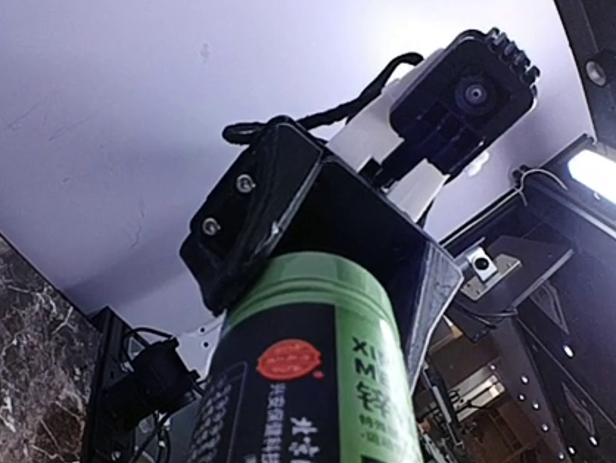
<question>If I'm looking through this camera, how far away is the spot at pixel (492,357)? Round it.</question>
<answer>551 cm</answer>
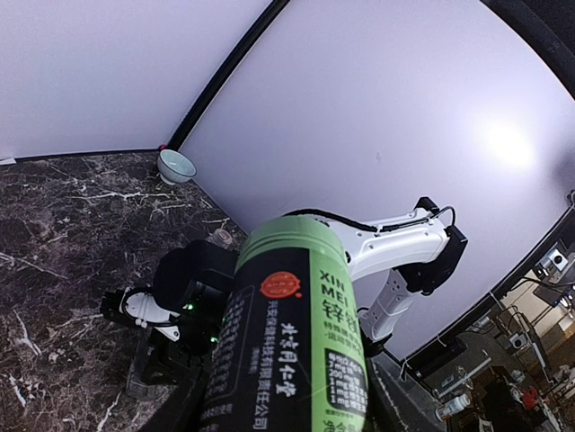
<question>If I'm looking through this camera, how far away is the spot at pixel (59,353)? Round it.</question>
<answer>30 cm</answer>
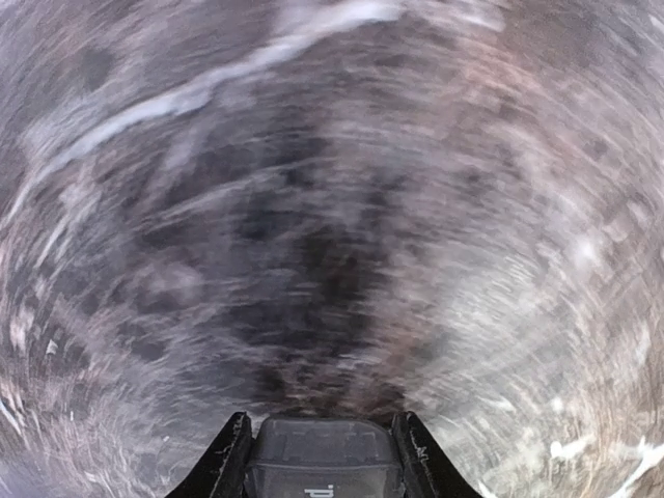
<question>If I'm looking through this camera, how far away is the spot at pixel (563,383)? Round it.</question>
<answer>9 cm</answer>
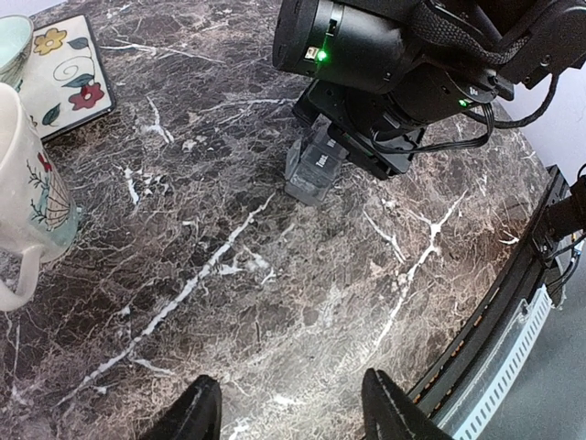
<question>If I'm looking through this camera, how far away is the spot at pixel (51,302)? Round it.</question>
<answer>21 cm</answer>
